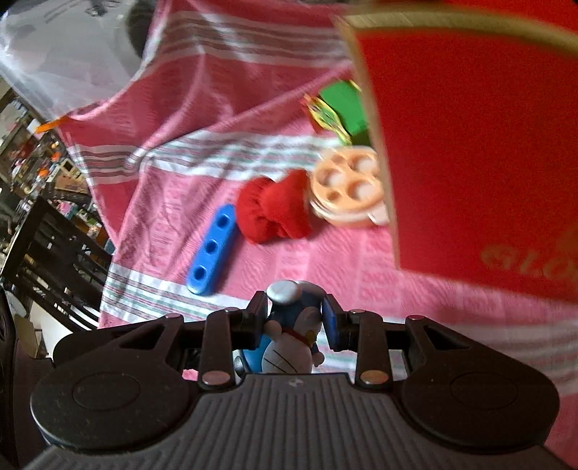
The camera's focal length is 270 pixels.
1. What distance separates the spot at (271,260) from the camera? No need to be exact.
The spot at (271,260) sits about 14 inches away.
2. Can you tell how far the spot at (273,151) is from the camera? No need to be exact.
Looks like 16 inches.
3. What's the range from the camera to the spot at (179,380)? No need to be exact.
The depth is 2 inches.
